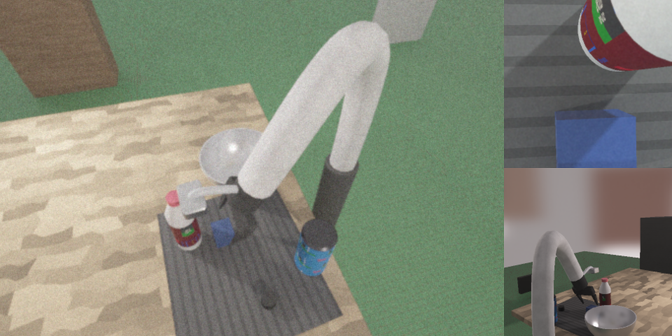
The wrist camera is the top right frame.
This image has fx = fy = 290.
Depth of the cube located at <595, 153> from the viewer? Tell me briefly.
Along the camera's viewing axis, the cube located at <595, 153> is 5.9 in out.
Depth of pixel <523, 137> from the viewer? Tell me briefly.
Along the camera's viewing axis, pixel <523, 137> is 7.4 in out.
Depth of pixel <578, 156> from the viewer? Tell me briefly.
Along the camera's viewing axis, pixel <578, 156> is 5.9 in out.
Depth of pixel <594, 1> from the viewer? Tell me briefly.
Along the camera's viewing axis, pixel <594, 1> is 4.8 in out.
